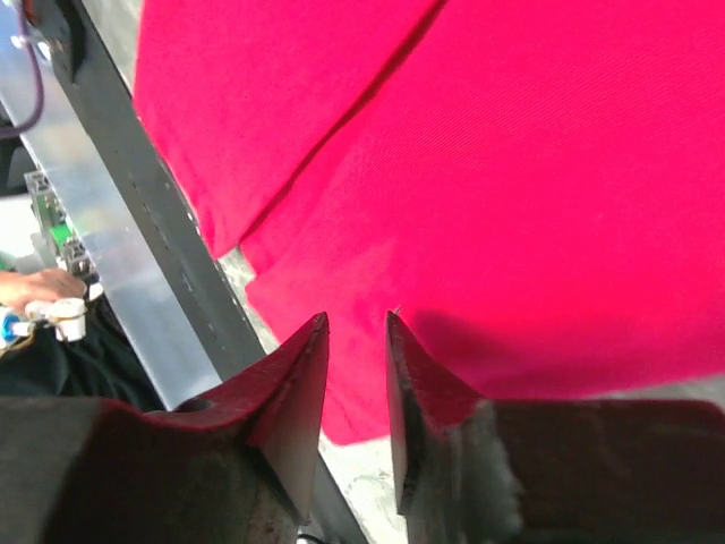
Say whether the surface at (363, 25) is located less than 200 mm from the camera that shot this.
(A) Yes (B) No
(A) Yes
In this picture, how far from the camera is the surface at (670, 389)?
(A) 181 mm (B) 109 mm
(B) 109 mm
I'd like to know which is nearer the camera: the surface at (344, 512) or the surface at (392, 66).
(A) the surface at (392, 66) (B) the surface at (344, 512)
(A) the surface at (392, 66)
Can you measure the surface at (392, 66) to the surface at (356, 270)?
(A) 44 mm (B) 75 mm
(B) 75 mm
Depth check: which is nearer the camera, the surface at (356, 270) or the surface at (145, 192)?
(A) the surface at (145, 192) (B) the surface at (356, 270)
(B) the surface at (356, 270)
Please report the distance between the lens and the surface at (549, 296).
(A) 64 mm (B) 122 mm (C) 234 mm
(B) 122 mm
